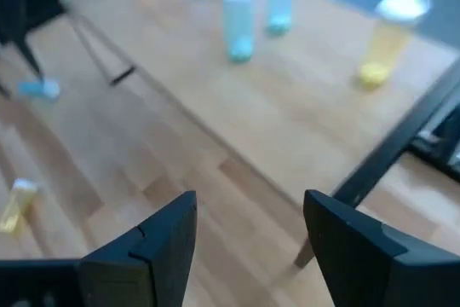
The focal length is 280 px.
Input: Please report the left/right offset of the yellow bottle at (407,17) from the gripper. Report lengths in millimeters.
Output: Right: 110 millimeters
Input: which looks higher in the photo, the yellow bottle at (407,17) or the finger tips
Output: The yellow bottle at (407,17)
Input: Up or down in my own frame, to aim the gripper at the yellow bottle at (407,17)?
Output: Up
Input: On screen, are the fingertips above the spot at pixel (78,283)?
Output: Yes
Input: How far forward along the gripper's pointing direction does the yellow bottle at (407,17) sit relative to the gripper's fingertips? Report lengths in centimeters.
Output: 11.0 centimeters
